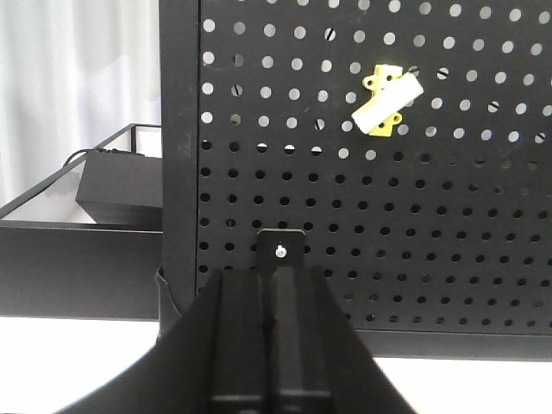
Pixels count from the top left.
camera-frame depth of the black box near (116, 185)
From where the picture was taken, the black box near (116, 185) is about 300 millimeters away.
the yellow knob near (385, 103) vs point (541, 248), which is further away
Out of the yellow knob near (385, 103) and point (541, 248), the one further from the camera is point (541, 248).
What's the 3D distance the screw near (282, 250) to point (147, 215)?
The real-world distance between the screw near (282, 250) and point (147, 215) is approximately 109 millimeters.
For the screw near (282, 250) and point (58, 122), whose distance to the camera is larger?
Looking at the screw near (282, 250) and point (58, 122), the one further back is point (58, 122).
